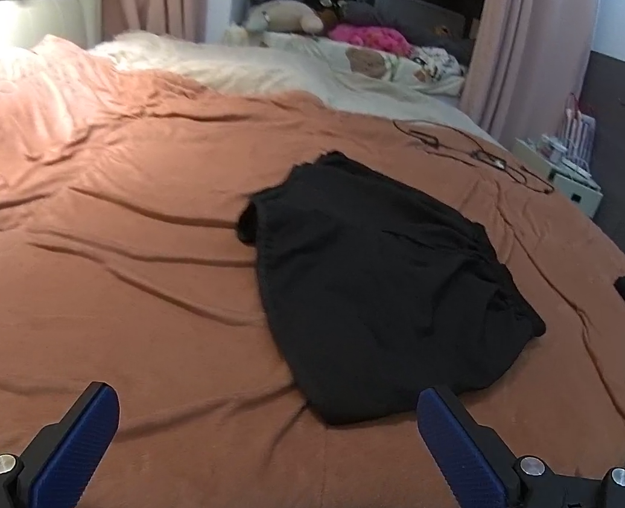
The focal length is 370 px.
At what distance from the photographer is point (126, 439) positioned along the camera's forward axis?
0.643ft

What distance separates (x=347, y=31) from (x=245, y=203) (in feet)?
5.37

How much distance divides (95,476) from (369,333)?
24.2cm

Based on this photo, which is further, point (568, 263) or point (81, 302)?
point (568, 263)

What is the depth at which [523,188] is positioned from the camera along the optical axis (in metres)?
0.78

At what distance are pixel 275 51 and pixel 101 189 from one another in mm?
1104

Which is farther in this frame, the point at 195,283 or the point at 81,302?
the point at 195,283

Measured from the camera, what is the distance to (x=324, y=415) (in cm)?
24.6

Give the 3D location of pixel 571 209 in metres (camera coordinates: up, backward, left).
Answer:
(0.119, -0.760, -0.655)

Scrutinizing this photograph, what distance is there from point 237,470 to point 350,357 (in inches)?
4.99

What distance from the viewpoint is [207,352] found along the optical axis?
0.28 m

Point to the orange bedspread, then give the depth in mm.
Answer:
[117, 246], 354 mm

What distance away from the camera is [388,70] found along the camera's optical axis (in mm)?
1609

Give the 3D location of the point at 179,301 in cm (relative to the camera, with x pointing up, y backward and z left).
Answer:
(-4.1, -31.1, 11.7)

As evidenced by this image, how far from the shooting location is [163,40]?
1.11m

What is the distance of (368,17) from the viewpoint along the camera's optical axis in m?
1.67

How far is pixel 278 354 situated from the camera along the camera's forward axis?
29.1 centimetres

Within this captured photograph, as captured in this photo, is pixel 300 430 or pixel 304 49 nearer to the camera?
pixel 300 430
